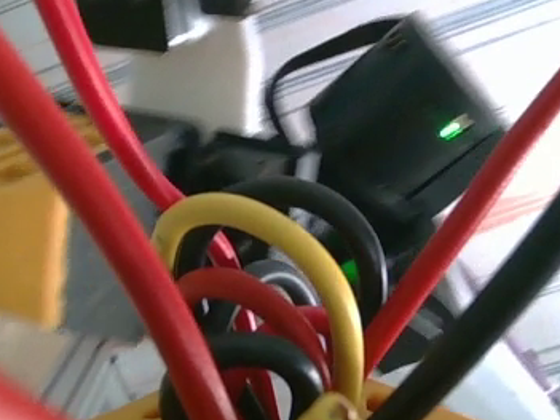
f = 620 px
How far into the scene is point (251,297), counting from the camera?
~2.9 inches.

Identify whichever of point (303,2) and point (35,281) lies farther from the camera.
Point (303,2).

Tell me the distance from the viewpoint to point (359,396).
~2.8 inches.

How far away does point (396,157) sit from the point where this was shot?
~9.3 inches.

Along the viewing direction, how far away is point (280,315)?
~2.9 inches.

